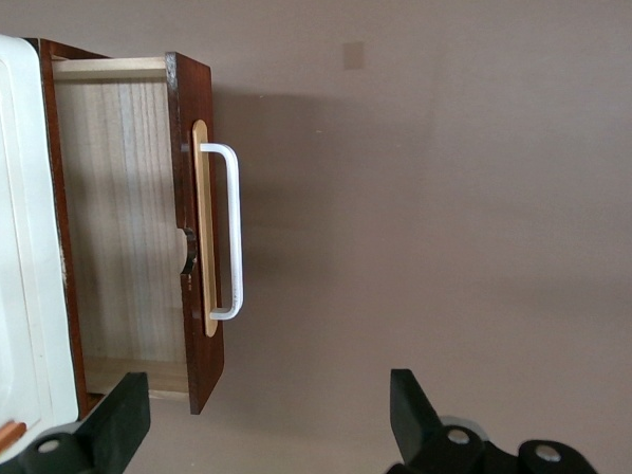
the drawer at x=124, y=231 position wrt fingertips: Left: 16.1 cm, up: 0.5 cm, forward: 25.6 cm.
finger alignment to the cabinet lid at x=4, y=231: Left: 20.3 cm, up: 2.5 cm.
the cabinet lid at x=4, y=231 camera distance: 30.1 cm.
